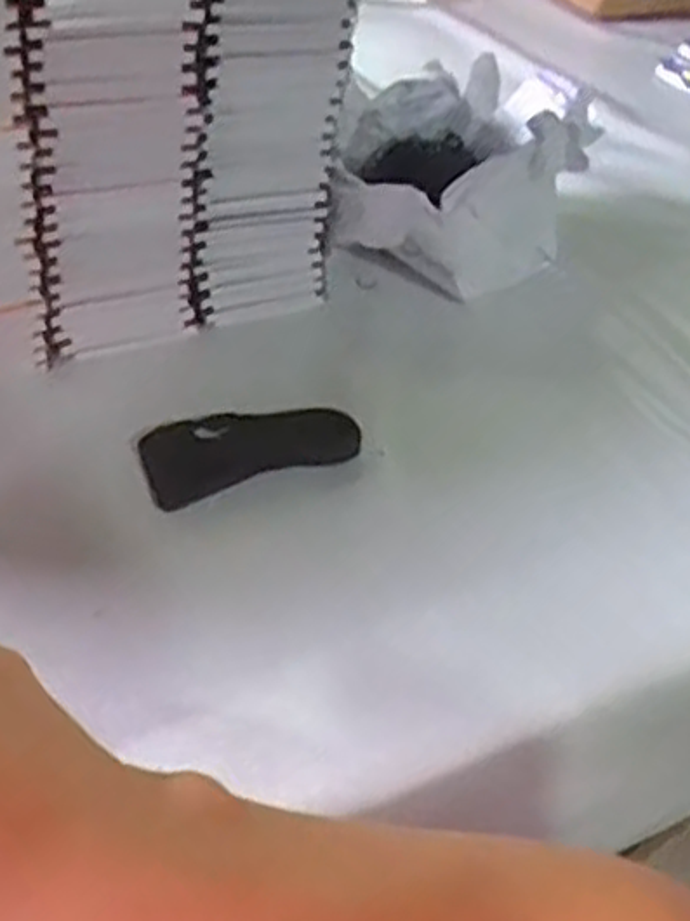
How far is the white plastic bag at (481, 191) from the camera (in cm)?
75.9
